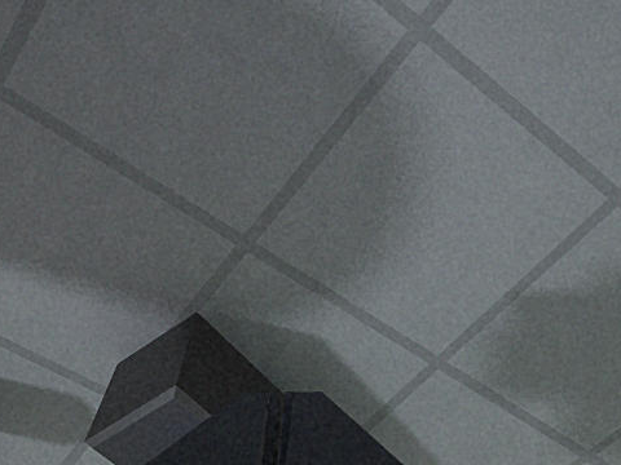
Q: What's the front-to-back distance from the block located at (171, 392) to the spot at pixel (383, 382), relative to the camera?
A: 3.2 cm
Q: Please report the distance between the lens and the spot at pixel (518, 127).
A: 11.4 cm
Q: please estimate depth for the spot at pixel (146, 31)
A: 10.7 cm
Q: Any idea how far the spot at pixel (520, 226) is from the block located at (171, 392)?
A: 7.8 cm
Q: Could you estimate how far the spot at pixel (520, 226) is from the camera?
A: 12.5 cm
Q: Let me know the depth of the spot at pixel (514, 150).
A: 11.7 cm
